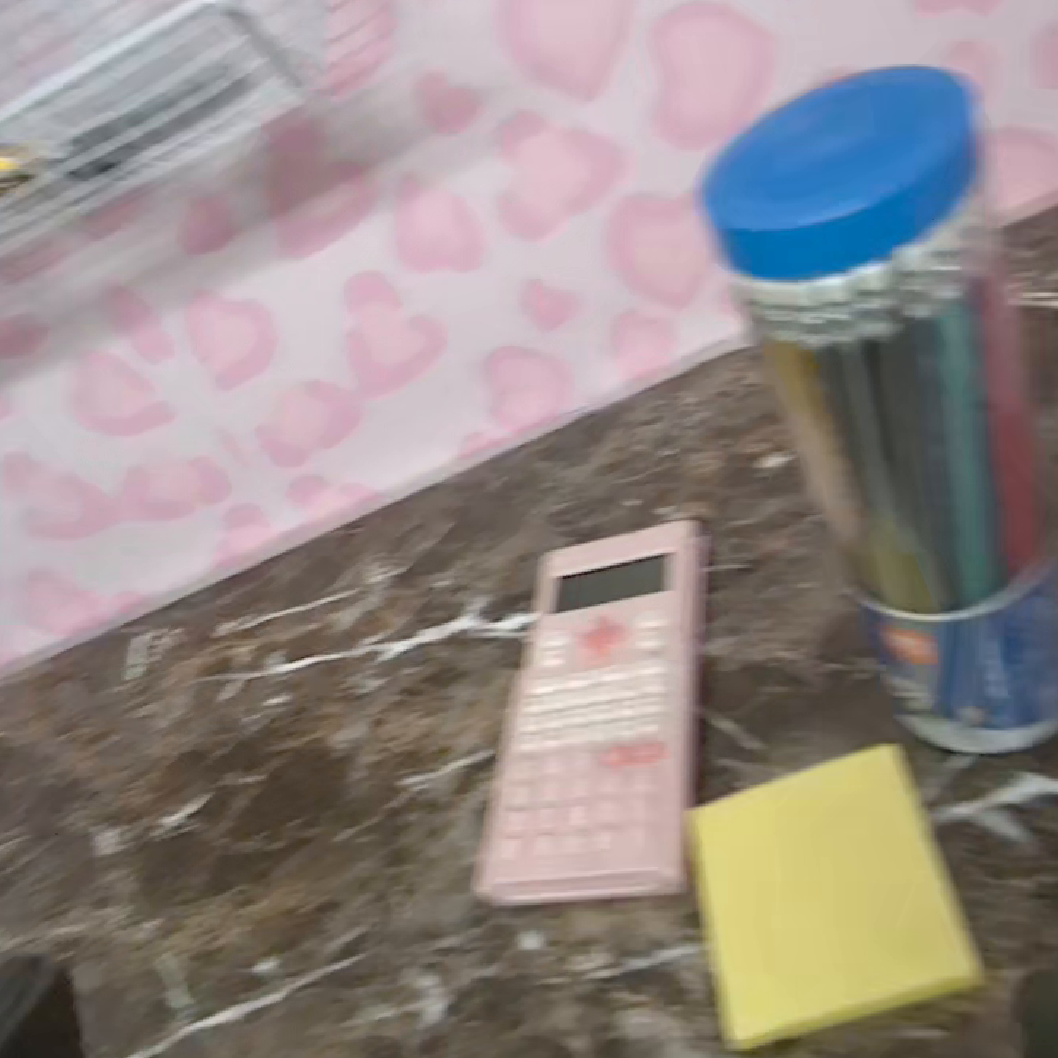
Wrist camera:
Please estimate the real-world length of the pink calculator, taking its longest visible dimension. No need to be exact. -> Roughly 16 centimeters
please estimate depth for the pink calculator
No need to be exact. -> Roughly 38 centimeters
